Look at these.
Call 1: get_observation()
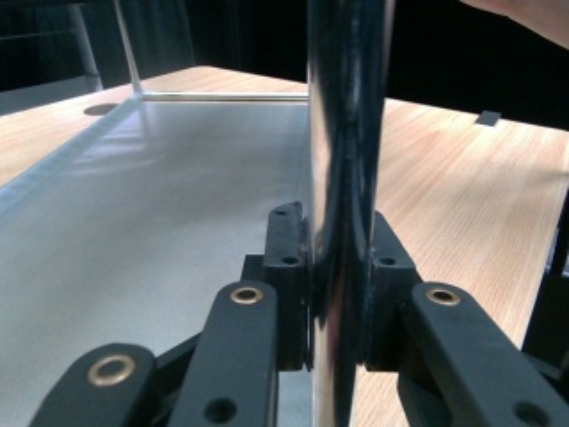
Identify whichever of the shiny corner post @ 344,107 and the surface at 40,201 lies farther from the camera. surface at 40,201
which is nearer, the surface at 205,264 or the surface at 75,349 surface at 75,349
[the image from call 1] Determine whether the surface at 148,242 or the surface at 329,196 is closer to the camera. surface at 329,196
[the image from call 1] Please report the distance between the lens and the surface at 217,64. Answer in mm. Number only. 1500
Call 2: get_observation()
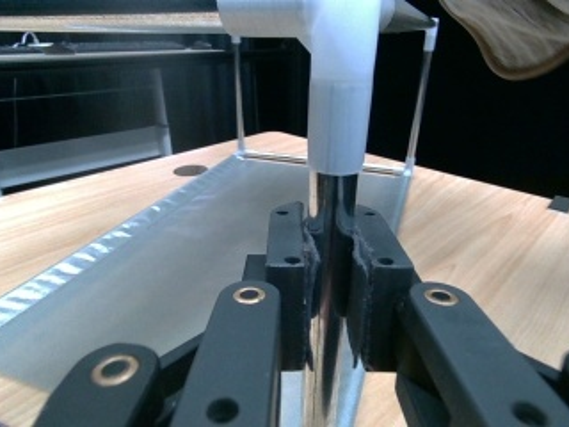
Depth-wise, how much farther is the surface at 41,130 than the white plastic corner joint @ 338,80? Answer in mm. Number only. 1610
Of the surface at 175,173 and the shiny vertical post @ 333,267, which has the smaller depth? shiny vertical post @ 333,267
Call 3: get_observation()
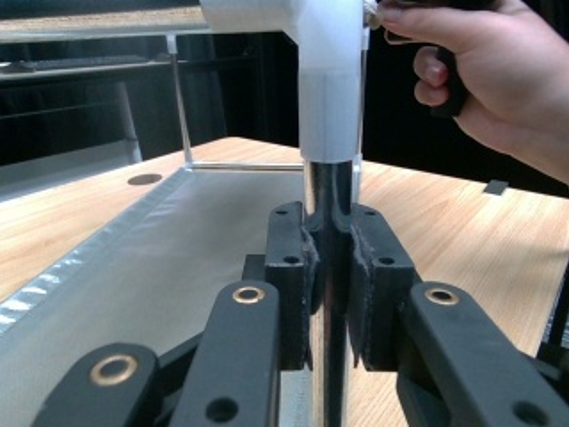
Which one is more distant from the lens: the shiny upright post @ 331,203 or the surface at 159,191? surface at 159,191
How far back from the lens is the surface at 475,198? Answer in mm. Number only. 461
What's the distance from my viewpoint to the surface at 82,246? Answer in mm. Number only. 392
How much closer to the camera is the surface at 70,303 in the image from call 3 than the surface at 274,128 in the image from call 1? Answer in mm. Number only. 131
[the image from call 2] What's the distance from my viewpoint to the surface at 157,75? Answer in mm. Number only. 1790
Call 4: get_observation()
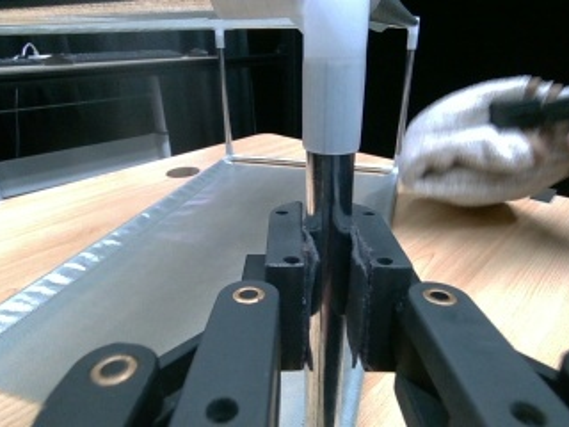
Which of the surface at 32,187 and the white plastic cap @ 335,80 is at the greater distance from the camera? surface at 32,187
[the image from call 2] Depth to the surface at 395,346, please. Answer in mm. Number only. 80
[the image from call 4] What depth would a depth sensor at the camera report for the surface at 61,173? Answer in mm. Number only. 1673
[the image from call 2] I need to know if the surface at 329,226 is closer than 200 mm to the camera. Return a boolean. true
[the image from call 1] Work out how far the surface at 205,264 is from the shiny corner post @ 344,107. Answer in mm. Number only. 202
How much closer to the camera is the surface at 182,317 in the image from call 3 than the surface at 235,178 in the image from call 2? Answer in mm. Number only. 250
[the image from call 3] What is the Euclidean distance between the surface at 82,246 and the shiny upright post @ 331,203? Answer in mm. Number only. 374
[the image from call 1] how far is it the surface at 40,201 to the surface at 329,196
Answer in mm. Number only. 321
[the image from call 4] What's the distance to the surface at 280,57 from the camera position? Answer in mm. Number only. 1512
